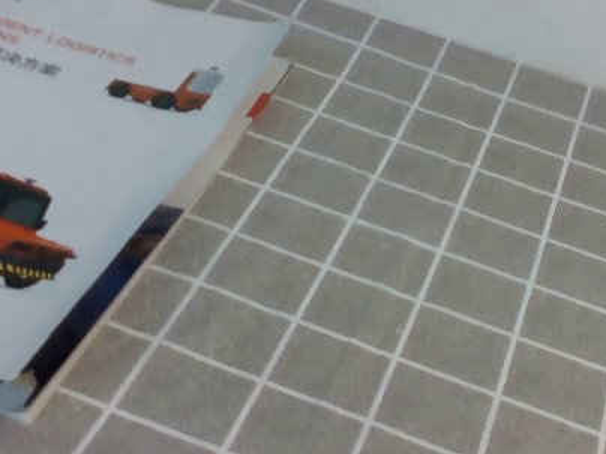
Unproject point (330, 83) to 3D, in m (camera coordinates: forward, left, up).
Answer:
(0.550, -0.017, 0.085)

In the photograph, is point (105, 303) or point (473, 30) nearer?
point (105, 303)

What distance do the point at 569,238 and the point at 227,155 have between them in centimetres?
18.7

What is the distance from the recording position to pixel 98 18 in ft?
1.834

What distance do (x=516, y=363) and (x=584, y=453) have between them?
52mm

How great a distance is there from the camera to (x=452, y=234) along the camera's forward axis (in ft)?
1.538

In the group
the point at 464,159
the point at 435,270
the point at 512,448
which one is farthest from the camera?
the point at 464,159

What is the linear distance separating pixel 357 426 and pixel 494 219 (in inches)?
6.31

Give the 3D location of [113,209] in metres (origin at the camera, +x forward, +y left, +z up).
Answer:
(0.442, 0.090, 0.008)

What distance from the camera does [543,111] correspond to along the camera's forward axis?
0.560 m

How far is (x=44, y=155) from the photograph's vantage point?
464mm

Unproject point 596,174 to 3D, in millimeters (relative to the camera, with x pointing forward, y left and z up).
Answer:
(523, -170, 31)

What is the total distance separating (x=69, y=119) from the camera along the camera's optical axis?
0.488 m

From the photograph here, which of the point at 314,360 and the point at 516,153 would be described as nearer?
the point at 314,360

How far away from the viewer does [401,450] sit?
367mm

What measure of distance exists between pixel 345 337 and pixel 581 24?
282 millimetres

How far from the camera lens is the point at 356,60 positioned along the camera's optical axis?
571 mm

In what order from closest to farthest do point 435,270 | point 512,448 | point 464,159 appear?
point 512,448
point 435,270
point 464,159

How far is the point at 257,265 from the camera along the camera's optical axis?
1.420 ft

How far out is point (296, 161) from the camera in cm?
49.4

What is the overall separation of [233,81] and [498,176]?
6.32 inches

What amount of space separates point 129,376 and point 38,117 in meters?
0.171
